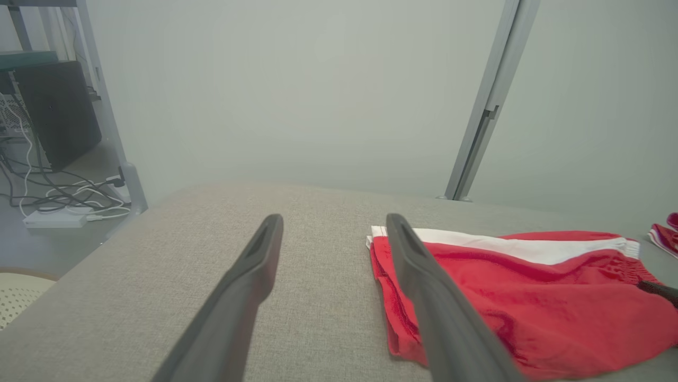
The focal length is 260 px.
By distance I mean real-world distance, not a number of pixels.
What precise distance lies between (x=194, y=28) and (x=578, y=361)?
842 mm

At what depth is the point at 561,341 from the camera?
18.2cm

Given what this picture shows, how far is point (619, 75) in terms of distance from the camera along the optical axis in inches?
23.26

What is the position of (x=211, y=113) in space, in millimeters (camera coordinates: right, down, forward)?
(-338, -233, 685)

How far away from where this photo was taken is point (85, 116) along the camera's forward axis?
58.04 inches

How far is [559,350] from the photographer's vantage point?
0.18m

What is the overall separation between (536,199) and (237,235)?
2.726 feet

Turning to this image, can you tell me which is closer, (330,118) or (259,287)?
(259,287)

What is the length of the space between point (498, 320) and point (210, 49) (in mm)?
755

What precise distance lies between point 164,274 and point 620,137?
3.389 ft

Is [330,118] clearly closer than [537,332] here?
No

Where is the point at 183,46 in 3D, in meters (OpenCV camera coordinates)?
(-0.377, -0.374, 0.612)

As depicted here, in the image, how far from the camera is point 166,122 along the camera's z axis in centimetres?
70.1

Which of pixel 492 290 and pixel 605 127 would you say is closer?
pixel 492 290

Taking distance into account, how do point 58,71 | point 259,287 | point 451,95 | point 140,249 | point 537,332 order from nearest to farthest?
point 259,287 < point 537,332 < point 140,249 < point 451,95 < point 58,71

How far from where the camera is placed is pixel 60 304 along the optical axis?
22.0 centimetres

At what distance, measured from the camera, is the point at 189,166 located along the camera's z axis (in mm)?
760

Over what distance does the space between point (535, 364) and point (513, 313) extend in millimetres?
43

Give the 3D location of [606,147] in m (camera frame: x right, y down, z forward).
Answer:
(0.720, -0.145, 0.669)

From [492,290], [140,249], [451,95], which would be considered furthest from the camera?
[451,95]

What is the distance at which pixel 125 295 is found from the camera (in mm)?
232

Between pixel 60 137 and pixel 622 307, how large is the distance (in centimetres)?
197.4

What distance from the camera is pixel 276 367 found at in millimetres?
187
